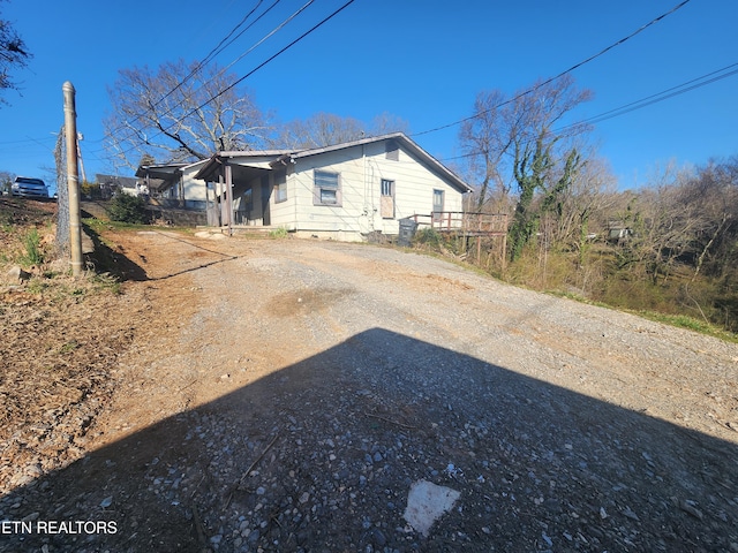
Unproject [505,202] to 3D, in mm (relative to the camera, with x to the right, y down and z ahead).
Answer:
(9383, -5107, 22078)

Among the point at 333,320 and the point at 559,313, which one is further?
the point at 559,313

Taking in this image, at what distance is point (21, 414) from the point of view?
83.3 inches

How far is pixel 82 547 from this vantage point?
1391mm

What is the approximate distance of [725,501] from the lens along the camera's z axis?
6.01 ft

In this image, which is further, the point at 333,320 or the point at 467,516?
the point at 333,320

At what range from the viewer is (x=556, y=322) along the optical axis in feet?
17.2

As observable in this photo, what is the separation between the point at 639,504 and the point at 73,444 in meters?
3.31

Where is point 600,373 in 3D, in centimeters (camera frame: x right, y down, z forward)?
(247, 104, 343)

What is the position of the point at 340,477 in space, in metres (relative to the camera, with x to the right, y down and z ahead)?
(-0.16, 1.14, 1.82)

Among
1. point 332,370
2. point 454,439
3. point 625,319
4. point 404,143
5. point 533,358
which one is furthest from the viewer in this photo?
point 404,143

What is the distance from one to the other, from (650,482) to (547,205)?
52.9ft

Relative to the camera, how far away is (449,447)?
210cm

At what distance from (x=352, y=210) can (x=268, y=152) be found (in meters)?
4.14

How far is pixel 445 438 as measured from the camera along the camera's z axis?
7.14ft

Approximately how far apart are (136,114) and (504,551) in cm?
2937

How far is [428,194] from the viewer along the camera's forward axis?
16.7 m

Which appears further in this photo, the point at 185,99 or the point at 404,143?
the point at 185,99

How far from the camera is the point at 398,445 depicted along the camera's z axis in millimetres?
2066

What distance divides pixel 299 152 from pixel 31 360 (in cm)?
1132

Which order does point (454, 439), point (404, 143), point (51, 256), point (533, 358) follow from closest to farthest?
point (454, 439) < point (533, 358) < point (51, 256) < point (404, 143)

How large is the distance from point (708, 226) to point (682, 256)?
1.74m

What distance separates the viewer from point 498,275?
11391 mm
